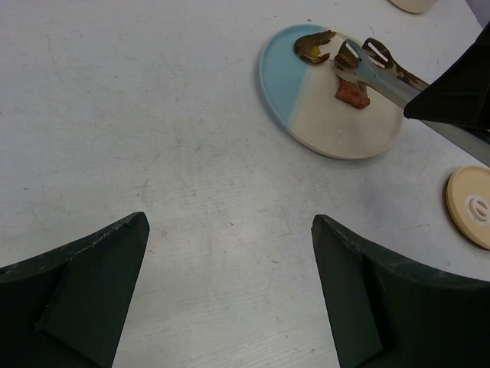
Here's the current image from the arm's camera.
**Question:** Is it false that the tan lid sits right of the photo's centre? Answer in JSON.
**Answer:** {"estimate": "no"}

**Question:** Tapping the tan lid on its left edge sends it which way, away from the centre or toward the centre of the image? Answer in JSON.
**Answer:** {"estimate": "away from the centre"}

